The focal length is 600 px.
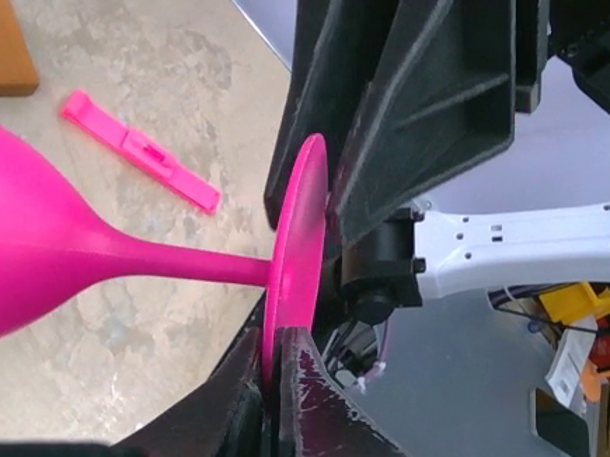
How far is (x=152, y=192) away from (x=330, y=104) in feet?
1.244

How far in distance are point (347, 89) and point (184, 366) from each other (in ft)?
1.192

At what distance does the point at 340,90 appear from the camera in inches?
7.42

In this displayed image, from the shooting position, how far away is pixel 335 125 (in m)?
0.189

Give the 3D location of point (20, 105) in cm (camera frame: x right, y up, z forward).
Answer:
(-22.6, 9.7, 48.2)

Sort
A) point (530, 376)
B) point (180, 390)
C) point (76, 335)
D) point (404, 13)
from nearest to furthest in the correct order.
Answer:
point (404, 13), point (76, 335), point (180, 390), point (530, 376)

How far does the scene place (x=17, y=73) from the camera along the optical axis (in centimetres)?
46.8

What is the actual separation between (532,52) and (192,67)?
484 millimetres

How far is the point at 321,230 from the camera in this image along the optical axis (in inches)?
6.58

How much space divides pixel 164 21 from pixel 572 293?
664mm

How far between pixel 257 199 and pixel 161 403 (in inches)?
9.15

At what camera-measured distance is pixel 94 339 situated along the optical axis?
1.493 ft

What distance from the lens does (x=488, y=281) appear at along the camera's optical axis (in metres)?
0.488

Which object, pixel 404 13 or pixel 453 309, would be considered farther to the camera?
pixel 453 309

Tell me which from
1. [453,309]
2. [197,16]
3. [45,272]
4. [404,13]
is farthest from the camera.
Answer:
[453,309]

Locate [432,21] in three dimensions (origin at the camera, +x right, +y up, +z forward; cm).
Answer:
(3.4, 5.5, 16.1)

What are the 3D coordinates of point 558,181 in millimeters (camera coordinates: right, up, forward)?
(311, 57, 734)

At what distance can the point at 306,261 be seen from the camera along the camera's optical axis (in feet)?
0.532

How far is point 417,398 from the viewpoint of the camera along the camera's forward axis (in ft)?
2.181

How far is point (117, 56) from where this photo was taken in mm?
565

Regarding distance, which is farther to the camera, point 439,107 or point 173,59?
point 173,59

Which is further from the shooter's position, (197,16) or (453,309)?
(453,309)

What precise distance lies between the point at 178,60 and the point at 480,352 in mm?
514
